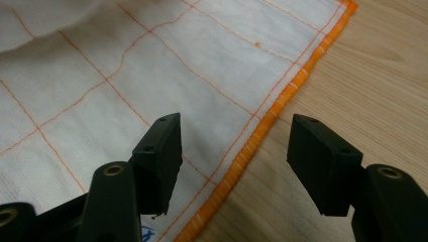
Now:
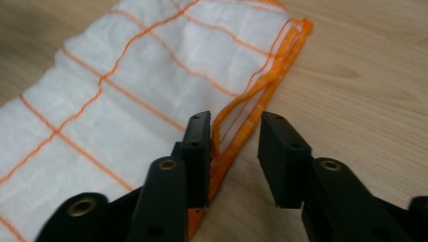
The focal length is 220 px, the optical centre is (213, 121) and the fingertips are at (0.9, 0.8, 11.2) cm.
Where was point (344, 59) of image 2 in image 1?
[388, 43]
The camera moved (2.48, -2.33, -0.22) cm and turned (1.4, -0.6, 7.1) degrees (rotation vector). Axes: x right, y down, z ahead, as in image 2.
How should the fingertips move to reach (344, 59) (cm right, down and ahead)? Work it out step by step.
Same point in image 1: (388, 43)
Lens distortion: small
Corrected for the turn = (388, 43) rotated by (-1.4, 0.6, -7.1) degrees = (379, 27)
Disparity in x = 379 - 344 = 35 px
Pixels from centre = 379 - 213 = 166 px
Depth = (focal length × move right - pixels from centre × move ahead) / disparity = (220 × 2.48 - 166 × (-0.22)) / 35 = (545.6 - (-36.52)) / 35 = 582.12 / 35 = 16.6 cm
Right of the camera = (x - centre x) × depth / focal length = (344 - 213) × 16.6 / 220 = 9.9 cm
Down from the camera = (y - centre y) × depth / focal length = (59 - 121) × 16.6 / 220 = -4.7 cm
From the fingertips = (right, down, depth) - fingertips = (9.9, -4.7, 16.6) - (0.9, 0.8, 11.2) = (9.0, -5.5, 5.4) cm
Would the fingertips close on that exact spot? no
